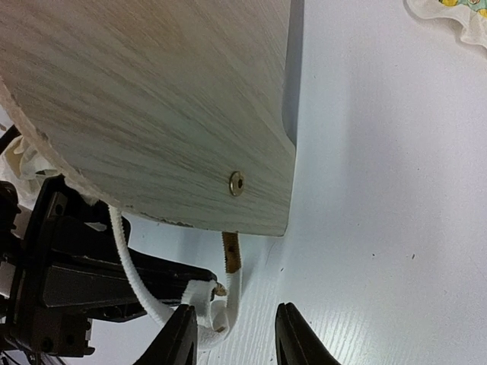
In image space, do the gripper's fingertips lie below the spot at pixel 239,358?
no
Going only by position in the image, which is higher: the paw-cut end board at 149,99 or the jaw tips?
the paw-cut end board at 149,99
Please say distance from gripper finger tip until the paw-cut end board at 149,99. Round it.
~9 cm
